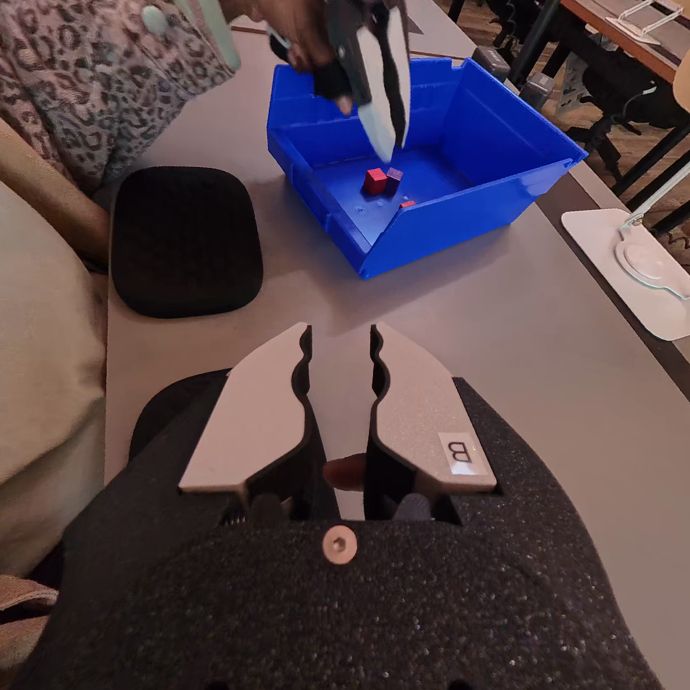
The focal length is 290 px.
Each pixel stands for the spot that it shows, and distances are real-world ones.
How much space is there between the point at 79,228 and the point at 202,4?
0.674ft

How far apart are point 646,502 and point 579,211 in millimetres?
414

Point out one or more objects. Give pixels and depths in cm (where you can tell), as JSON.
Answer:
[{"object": "purple cube", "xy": [394, 176], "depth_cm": 37.0}, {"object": "bin", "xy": [484, 227]}]

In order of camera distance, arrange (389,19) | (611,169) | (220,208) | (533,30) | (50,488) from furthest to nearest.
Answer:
(611,169) → (533,30) → (220,208) → (389,19) → (50,488)

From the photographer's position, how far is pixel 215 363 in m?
0.243

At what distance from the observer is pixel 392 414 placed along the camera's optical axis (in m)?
0.080

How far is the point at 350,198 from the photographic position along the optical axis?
14.44 inches

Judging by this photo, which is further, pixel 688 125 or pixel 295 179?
pixel 688 125

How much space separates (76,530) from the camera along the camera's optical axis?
0.203 metres

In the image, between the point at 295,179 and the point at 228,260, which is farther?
the point at 295,179

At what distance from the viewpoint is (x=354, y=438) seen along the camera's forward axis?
0.238 meters

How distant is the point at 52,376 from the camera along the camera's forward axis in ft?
0.667

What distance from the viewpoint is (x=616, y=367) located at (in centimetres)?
32.9

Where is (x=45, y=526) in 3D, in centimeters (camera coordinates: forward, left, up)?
(21.0, 21.7, -13.2)

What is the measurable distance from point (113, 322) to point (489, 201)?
0.364m

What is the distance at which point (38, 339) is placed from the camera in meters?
0.204

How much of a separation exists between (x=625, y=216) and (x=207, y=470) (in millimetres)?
679

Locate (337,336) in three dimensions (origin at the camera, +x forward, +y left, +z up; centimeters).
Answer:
(27.8, 0.7, 0.8)
